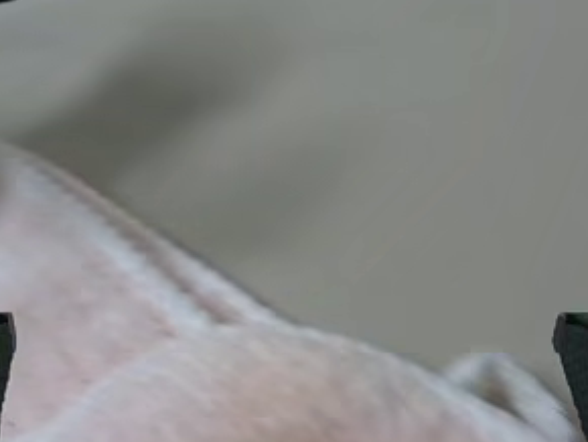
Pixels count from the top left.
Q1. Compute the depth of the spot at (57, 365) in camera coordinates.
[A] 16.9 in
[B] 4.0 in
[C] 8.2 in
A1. C

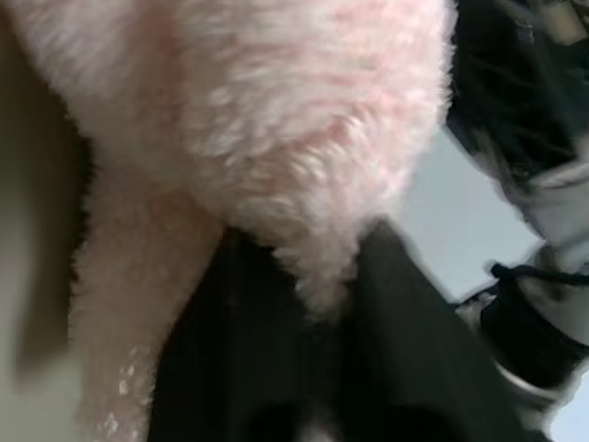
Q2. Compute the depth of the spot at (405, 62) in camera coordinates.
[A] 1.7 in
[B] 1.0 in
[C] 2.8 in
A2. C

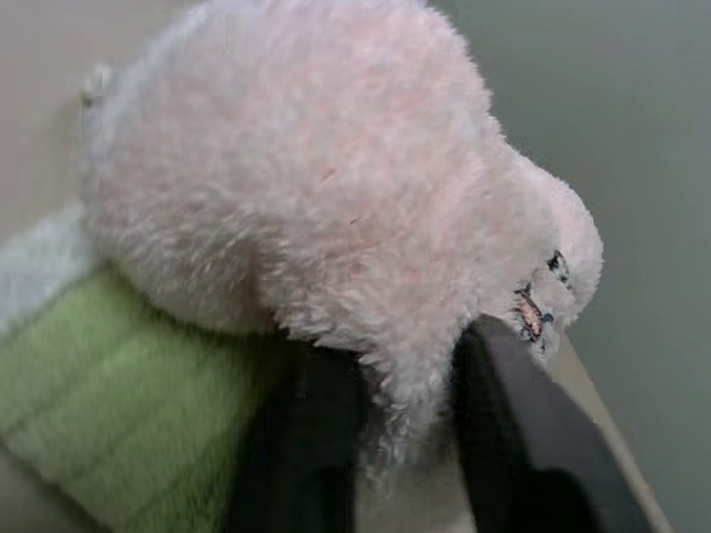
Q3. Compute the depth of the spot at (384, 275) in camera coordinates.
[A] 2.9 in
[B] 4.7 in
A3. A

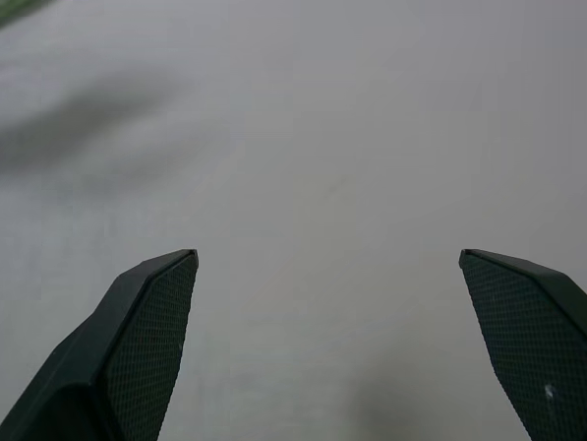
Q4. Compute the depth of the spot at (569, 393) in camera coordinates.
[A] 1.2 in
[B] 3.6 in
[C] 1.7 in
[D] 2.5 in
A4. D

